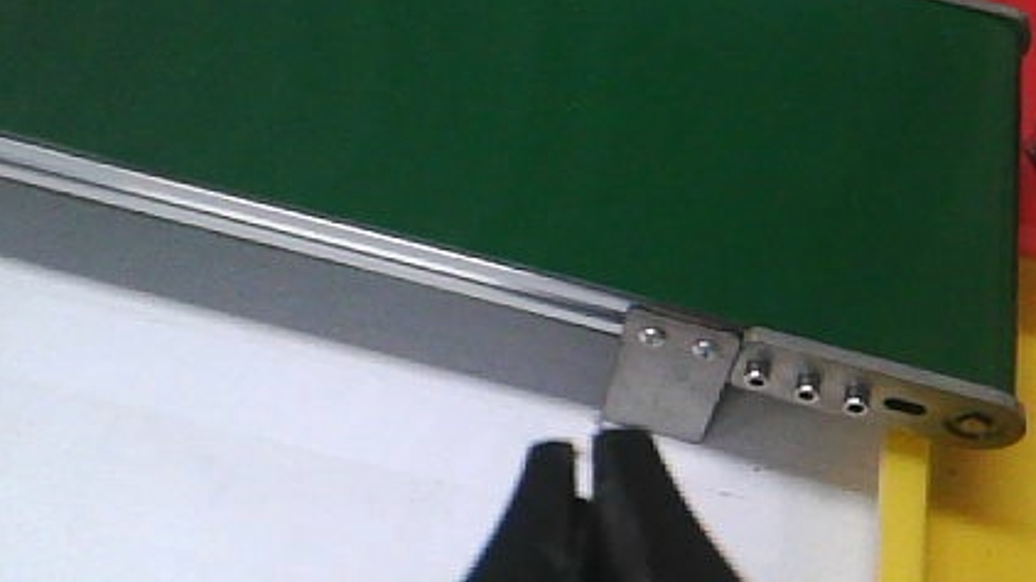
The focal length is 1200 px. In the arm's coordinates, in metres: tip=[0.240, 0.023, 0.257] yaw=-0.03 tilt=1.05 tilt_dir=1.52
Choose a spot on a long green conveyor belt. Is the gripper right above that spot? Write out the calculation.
Long green conveyor belt: pixel (369, 82)
Where the gripper would land: below the picture
Offset right in the picture ≈ -0.062 m
Offset up in the picture ≈ 0.222 m
Picture right, in the arm's axes = (cos(yaw), sin(yaw)) = (cos(-0.03), sin(-0.03)) = (1.000, -0.030)
Picture up, in the arm's axes = (-sin(yaw), cos(yaw)) = (0.030, 1.000)
Move = offset right · picture right + offset up · picture up = -0.062 · (1.000, -0.030) + 0.222 · (0.030, 1.000) = (-0.055, 0.224) m
Target = tip + move = (0.240, 0.023) + (-0.055, 0.224) = (0.185, 0.247) m
Length of the move = √((-0.055)² + 0.224²) = 0.231 m
Lined up (within 0.02 m)? 0.231 ≥ 0.02, so no
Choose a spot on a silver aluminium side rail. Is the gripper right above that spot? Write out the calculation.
Silver aluminium side rail: pixel (197, 214)
Where the gripper would land: below the picture
Offset right in the picture ≈ -0.109 m
Offset up in the picture ≈ 0.177 m
Picture right, in the arm's axes = (cos(yaw), sin(yaw)) = (cos(-0.03), sin(-0.03)) = (1.000, -0.030)
Picture up, in the arm's axes = (-sin(yaw), cos(yaw)) = (0.030, 1.000)
Move = offset right · picture right + offset up · picture up = -0.109 · (1.000, -0.030) + 0.177 · (0.030, 1.000) = (-0.104, 0.180) m
Target = tip + move = (0.240, 0.023) + (-0.104, 0.180) = (0.136, 0.203) m
Length of the move = √((-0.104)² + 0.180²) = 0.208 m
Lined up (within 0.02 m)? 0.208 ≥ 0.02, so no
